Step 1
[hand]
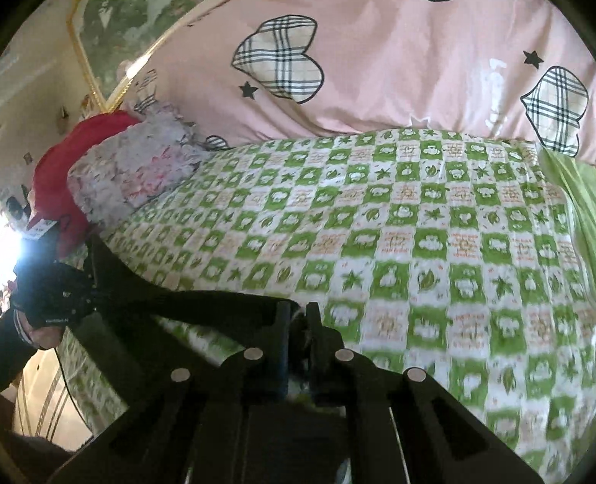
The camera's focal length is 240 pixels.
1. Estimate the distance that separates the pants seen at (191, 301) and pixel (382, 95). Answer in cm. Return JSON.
{"estimate_cm": 42.3}
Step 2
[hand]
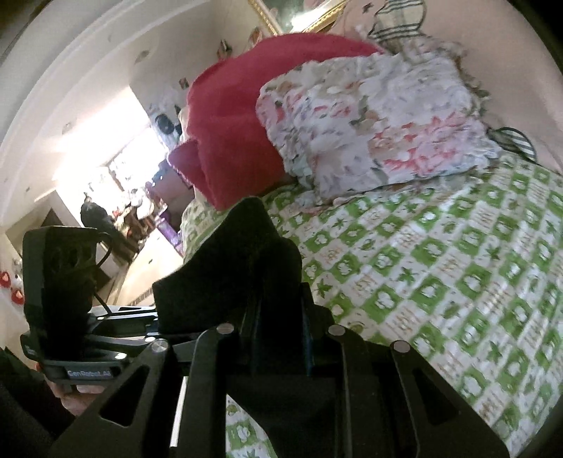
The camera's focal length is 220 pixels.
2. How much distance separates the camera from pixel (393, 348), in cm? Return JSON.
{"estimate_cm": 6.8}
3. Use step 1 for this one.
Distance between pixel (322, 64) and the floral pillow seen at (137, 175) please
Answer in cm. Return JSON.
{"estimate_cm": 53.9}
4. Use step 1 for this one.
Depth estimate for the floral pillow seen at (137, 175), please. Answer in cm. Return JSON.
{"estimate_cm": 52.4}
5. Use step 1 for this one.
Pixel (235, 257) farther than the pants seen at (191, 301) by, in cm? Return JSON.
{"estimate_cm": 14.5}
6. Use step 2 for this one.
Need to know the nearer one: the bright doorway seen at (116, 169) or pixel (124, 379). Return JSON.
{"estimate": "pixel (124, 379)"}
